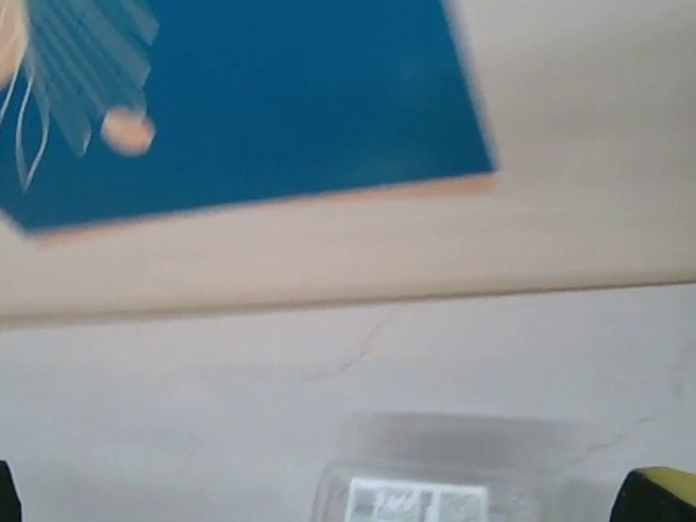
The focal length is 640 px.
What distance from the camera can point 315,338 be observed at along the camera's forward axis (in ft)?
1.753

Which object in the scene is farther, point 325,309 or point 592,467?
point 325,309

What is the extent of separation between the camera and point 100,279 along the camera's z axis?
598 millimetres

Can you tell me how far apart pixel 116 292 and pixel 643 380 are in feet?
1.509

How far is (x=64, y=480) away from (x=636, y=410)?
0.458 m

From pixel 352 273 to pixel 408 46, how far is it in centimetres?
22.2

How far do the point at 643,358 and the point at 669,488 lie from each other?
0.380m

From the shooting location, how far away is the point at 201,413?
1.744 ft

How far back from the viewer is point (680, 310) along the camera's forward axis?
0.440 m

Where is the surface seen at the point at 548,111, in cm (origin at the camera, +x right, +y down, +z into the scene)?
(10.8, -8.1, 35.5)

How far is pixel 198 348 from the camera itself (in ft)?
1.885

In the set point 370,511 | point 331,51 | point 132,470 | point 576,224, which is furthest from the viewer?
point 132,470

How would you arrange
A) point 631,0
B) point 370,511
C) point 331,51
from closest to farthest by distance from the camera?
point 631,0, point 331,51, point 370,511

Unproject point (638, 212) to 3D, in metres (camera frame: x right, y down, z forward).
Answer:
(0.180, -0.030, 0.409)

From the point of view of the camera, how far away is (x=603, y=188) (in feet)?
1.300

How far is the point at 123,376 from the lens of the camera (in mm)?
588

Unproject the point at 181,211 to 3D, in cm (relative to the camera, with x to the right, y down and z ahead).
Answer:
(-12.8, -3.8, 48.4)

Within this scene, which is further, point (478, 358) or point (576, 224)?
point (478, 358)

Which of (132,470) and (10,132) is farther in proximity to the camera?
(132,470)

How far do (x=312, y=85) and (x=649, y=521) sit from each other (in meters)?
0.312

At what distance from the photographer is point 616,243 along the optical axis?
1.436 ft

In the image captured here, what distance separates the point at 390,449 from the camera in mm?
456

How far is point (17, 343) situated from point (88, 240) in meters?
0.216
